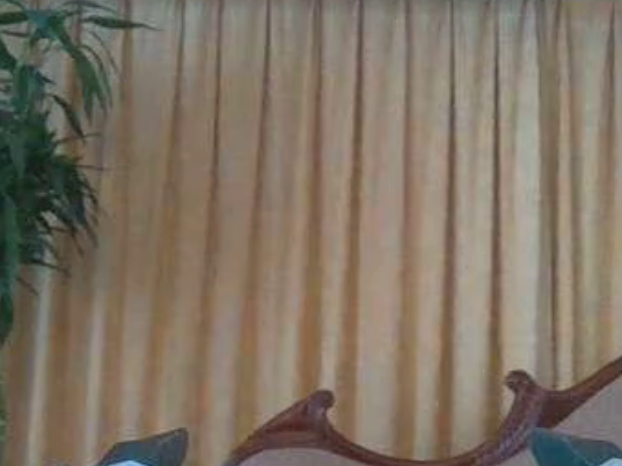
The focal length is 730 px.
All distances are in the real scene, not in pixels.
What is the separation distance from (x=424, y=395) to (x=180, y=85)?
1444 millimetres

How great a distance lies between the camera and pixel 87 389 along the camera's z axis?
2.56 metres

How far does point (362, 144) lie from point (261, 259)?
56.0cm

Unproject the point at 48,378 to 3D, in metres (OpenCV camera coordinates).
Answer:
(-0.937, 0.523, 2.567)

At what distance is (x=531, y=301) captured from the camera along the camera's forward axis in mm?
2498

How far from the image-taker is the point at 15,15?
2.16 metres

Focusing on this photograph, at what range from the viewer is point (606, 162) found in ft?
8.69

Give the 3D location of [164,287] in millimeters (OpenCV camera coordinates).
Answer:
(-531, 199, 2627)

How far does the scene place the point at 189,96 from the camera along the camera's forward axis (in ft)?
8.93

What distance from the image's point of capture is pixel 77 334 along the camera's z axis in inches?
102.55

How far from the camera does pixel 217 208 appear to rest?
8.718 feet

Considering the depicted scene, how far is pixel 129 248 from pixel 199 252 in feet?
0.84

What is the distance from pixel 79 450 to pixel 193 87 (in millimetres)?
1380

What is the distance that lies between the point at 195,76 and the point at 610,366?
1.75 meters

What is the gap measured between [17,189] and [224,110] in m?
0.94

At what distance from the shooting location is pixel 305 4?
275.6cm

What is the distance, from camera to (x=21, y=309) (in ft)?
8.55

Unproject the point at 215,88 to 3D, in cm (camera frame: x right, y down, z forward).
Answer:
(-35.3, -53.1, 272.2)
